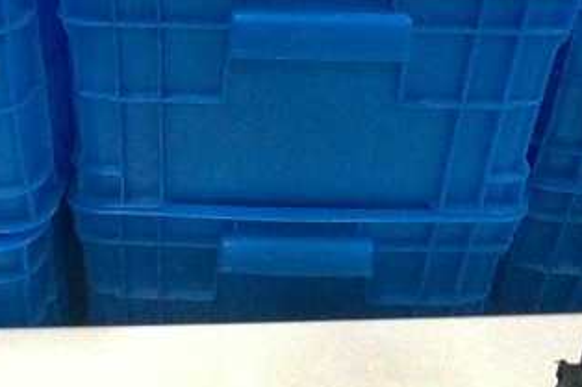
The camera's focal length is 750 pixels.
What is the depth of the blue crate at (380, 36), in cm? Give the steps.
Physical size ≈ 29.2 cm
Edges: (69, 35), (563, 38)
Apparent size = √((563 − 69)² + (38 − 35)²) = 494 px
Depth = focal length × physical size / apparent size = 750 × 29.2 / 494 = 44.3 cm
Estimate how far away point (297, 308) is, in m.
0.540
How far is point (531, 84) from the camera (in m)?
0.457
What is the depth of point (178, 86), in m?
0.455
